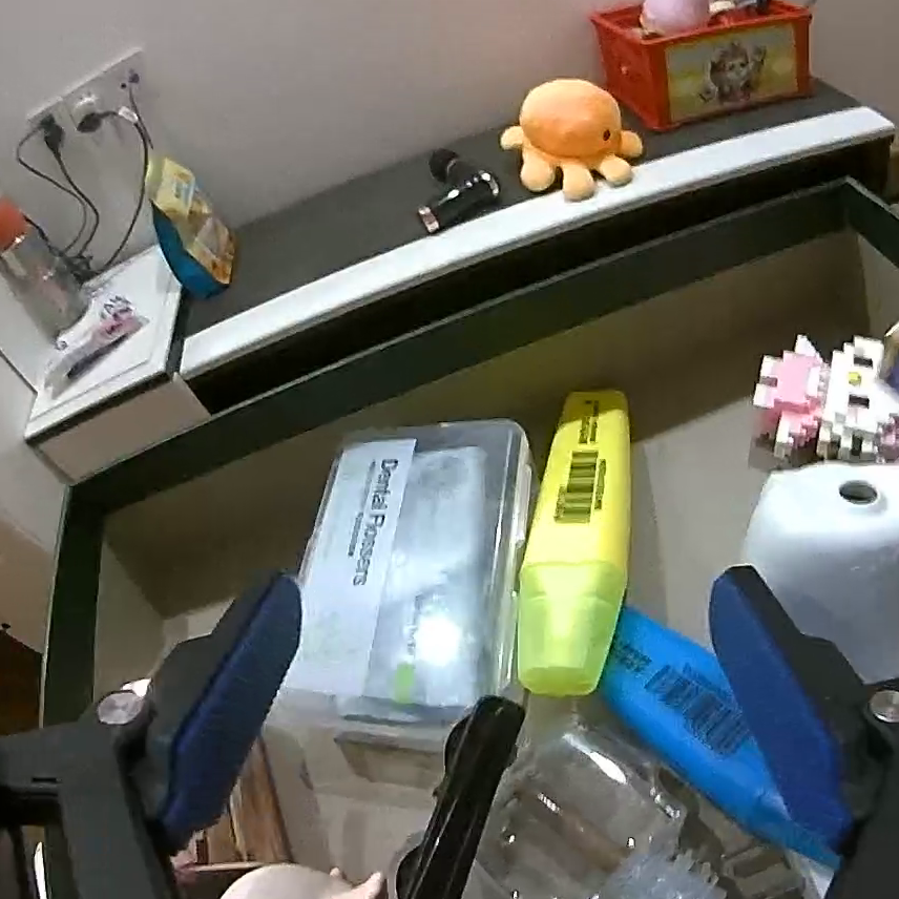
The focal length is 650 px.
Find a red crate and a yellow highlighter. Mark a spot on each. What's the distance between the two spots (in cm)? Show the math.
Red crate: at (745, 59), depth ≈ 87.7 cm
Yellow highlighter: at (581, 524), depth ≈ 15.9 cm
Gap in the image plane ≈ 68.8 cm
Depth gap = 87.7 − 15.9 = 71.8 cm
Distance = √(gap in the image plane² + depth gap²) = √(68.8² + 71.8²) = 99.4 cm
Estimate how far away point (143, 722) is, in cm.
6.7
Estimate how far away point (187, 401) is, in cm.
85.0
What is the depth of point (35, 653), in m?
1.053
